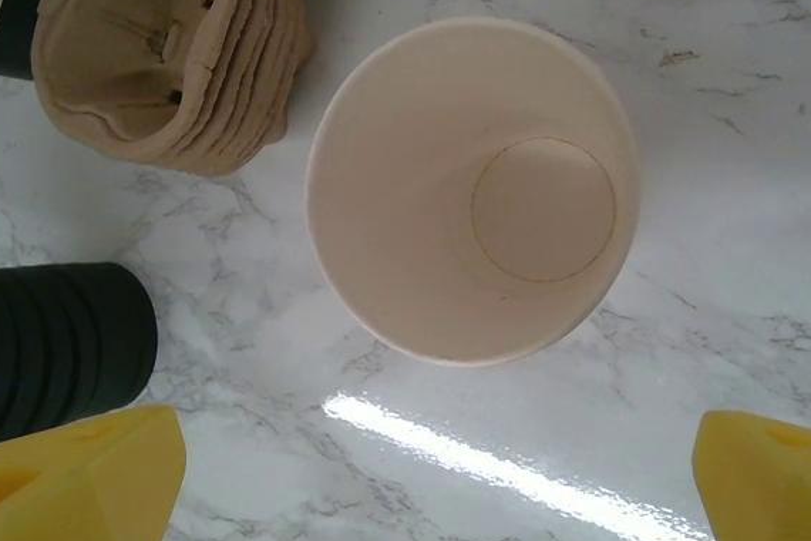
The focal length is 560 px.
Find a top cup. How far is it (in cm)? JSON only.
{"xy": [474, 194], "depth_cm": 25.0}
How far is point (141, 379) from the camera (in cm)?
31.8
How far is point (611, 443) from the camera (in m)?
0.227
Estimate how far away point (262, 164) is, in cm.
29.9
